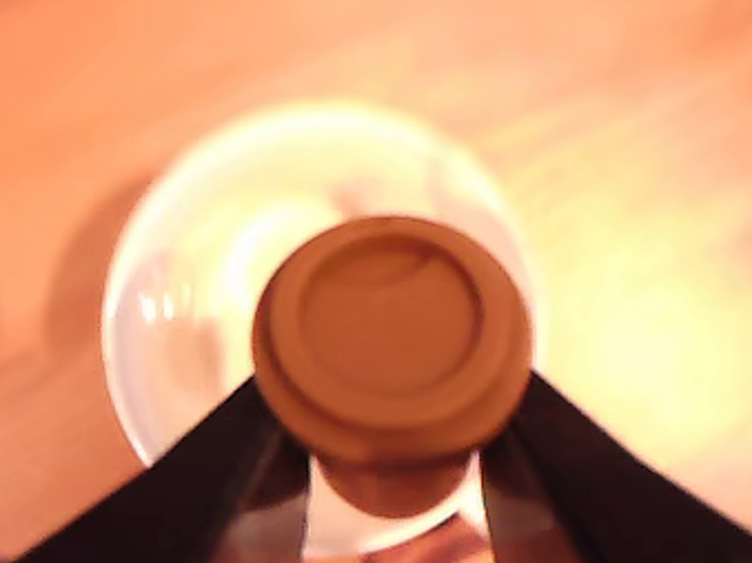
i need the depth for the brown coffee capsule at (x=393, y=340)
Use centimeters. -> 9.4
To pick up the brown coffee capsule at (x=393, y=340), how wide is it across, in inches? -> 1.0
